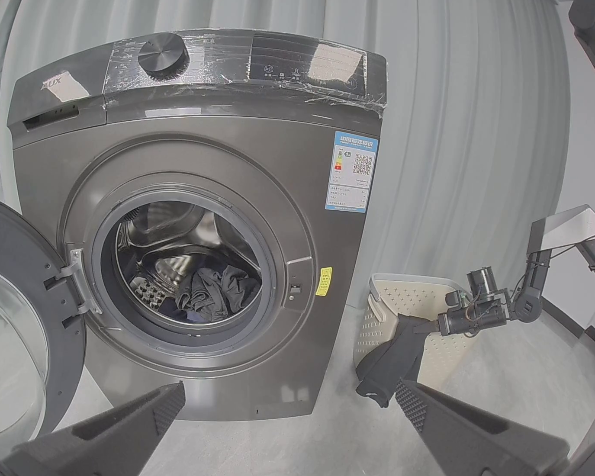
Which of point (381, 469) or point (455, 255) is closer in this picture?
point (381, 469)

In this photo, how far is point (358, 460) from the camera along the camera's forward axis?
0.417 metres

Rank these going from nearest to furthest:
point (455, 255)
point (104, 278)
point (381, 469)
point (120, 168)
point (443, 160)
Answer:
point (120, 168)
point (104, 278)
point (381, 469)
point (443, 160)
point (455, 255)

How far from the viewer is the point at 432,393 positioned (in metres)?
0.067

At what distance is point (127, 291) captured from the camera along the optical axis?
0.379 metres

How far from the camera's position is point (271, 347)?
1.338 ft

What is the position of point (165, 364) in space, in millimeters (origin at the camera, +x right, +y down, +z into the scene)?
(-283, 265, 384)

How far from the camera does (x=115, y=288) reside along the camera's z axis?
1.121 ft

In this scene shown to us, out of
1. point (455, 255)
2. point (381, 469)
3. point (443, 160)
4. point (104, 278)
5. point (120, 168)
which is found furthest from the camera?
point (455, 255)

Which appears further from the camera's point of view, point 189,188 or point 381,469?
point 381,469

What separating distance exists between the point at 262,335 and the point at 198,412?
0.340 metres

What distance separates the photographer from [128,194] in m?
0.272

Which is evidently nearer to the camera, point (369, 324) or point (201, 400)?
point (201, 400)

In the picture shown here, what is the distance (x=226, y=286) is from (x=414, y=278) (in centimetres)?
64.4

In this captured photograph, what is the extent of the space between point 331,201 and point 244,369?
378 mm

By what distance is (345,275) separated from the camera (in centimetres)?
37.7

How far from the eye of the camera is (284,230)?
0.338m

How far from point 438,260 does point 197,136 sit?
126.4 centimetres

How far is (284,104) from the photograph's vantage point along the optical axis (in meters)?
0.268

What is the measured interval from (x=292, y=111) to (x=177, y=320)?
46.2 centimetres

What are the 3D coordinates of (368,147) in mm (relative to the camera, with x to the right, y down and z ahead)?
(101, -131, 308)

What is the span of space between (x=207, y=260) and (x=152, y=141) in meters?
0.428

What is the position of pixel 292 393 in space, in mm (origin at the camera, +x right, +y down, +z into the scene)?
(-9, 387, 476)
